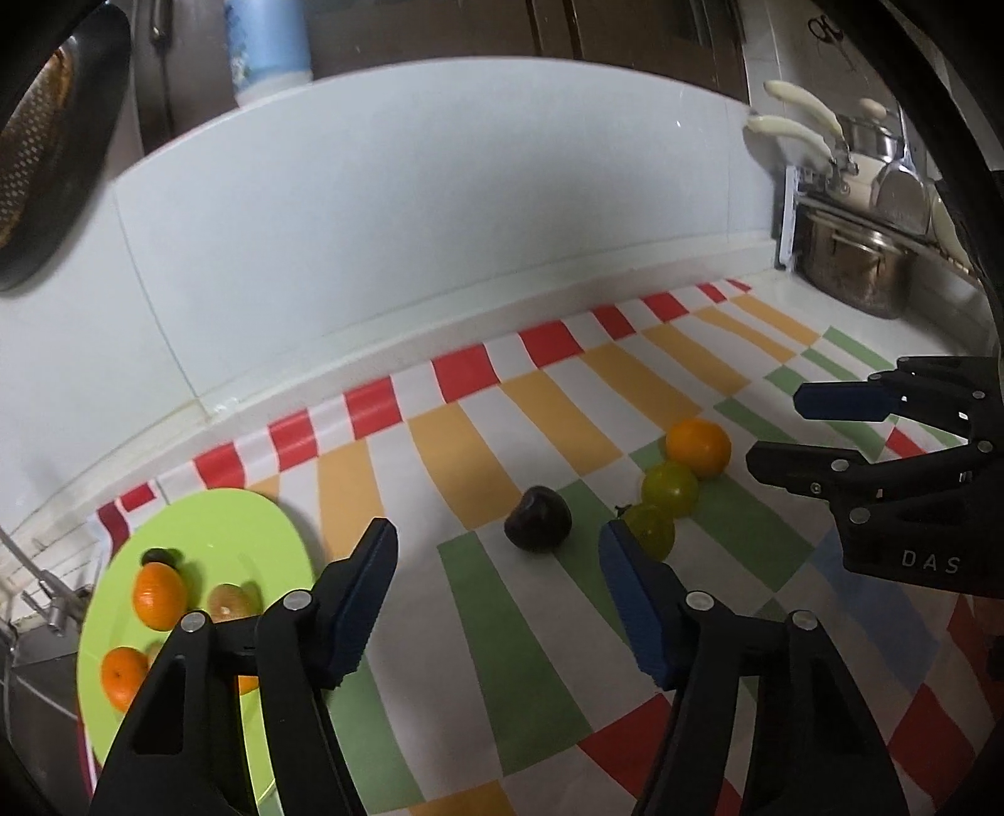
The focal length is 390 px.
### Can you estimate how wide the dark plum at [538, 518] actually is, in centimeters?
2.8

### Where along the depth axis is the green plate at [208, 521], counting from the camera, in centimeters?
19.4

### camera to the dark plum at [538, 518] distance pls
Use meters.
0.164

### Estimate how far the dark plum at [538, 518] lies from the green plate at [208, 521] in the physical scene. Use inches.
8.3

